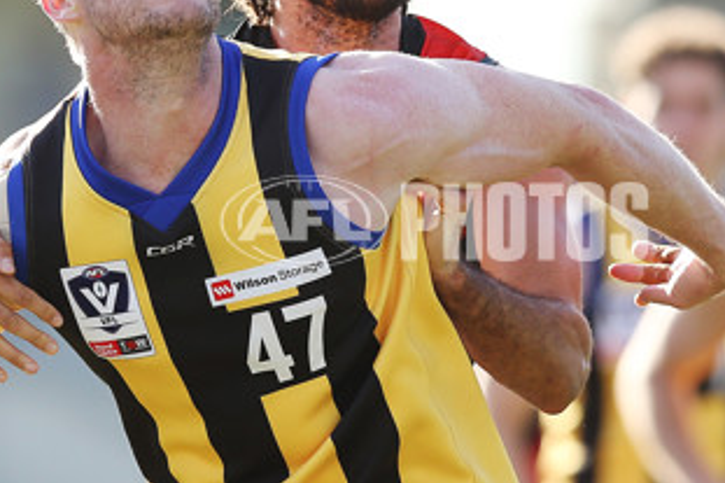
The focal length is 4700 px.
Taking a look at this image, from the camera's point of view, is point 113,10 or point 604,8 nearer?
point 113,10

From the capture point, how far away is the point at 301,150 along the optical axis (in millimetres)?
9549

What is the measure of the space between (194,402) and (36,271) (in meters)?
0.45

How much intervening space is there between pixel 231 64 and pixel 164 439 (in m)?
0.86

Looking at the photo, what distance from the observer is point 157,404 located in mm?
10057

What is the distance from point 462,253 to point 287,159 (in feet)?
4.07

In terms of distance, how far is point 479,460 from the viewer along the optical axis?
1037 centimetres

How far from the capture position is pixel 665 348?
1642 centimetres

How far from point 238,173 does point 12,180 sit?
57 centimetres

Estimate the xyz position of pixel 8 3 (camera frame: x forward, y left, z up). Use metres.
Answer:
(41.48, 3.12, 2.09)

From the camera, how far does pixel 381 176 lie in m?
9.62

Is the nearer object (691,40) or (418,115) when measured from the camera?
(418,115)

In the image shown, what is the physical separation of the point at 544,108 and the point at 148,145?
834mm

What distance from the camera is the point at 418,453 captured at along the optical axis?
33.3 ft

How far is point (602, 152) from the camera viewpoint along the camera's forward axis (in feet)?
31.8

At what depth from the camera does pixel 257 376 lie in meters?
9.87

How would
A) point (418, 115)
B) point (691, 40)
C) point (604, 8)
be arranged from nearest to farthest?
point (418, 115), point (691, 40), point (604, 8)

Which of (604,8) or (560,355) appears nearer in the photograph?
(560,355)

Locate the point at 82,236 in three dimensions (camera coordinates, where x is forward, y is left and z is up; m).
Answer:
(9.72, 0.58, 0.01)

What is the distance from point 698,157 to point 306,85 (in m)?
7.85

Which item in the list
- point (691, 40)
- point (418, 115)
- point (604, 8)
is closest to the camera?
point (418, 115)

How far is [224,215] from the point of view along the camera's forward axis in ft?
31.5

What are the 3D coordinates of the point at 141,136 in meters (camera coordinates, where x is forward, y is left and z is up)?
(9.79, 0.46, 0.22)
